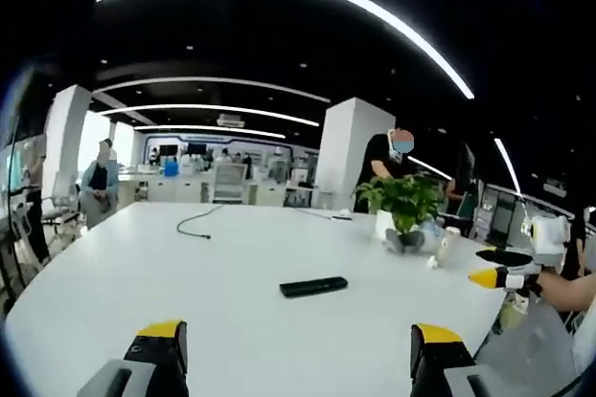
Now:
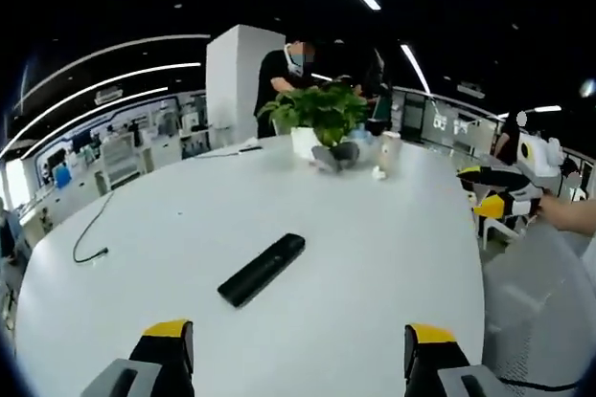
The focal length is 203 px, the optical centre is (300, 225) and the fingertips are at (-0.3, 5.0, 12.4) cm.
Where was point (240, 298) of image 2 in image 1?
[291, 294]
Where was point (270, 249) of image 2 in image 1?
[323, 279]
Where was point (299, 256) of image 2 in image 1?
[340, 290]
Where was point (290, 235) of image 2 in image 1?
[340, 278]
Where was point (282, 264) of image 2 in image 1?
[326, 289]
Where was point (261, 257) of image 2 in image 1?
[314, 281]
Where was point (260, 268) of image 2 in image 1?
[311, 286]
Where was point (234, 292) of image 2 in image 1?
[288, 290]
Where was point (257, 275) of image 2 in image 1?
[307, 288]
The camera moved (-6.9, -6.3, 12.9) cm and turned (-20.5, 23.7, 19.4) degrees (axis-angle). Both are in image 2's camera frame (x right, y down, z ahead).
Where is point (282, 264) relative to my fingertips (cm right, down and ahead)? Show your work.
Match in image 1: (326, 289)
Lens distortion: small
Corrected for the turn = (326, 289) rotated by (20.5, -23.7, -19.4) degrees = (249, 218)
Parallax in y = 218 - 264 = -46 px
Pixels from centre = 218 - 225 = -7 px
Depth = (focal length · move down - pixels from centre · move ahead) / parallax = (203 · (-6.3) - (-7) · 12.9) / (-46) = (-1278.9 - (-90.3)) / (-46) = -1188.6 / (-46) = 25.8 cm
Right of the camera ≈ -2.4 cm
Down from the camera ≈ 5.1 cm
From the fingertips = (right, down, depth) - fingertips = (-2.4, 5.1, 25.8) - (-0.3, 5.0, 12.4) = (-2.1, 0.1, 13.4) cm
Between the fingers? no
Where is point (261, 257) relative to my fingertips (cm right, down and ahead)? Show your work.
Match in image 1: (314, 281)
Lens distortion: small
Corrected for the turn = (314, 281) rotated by (20.5, -23.7, -19.4) degrees = (235, 215)
Parallax in y = 215 - 257 = -42 px
Pixels from centre = 215 - 225 = -10 px
Depth = (focal length · move down - pixels from centre · move ahead) / parallax = (203 · (-6.3) - (-10) · 12.9) / (-42) = (-1278.9 - (-129)) / (-42) = -1149.9 / (-42) = 27.4 cm
Right of the camera ≈ -5.5 cm
Down from the camera ≈ 4.5 cm
From the fingertips = (right, down, depth) - fingertips = (-5.5, 4.5, 27.4) - (-0.3, 5.0, 12.4) = (-5.2, -0.5, 15.0) cm
Between the fingers? no
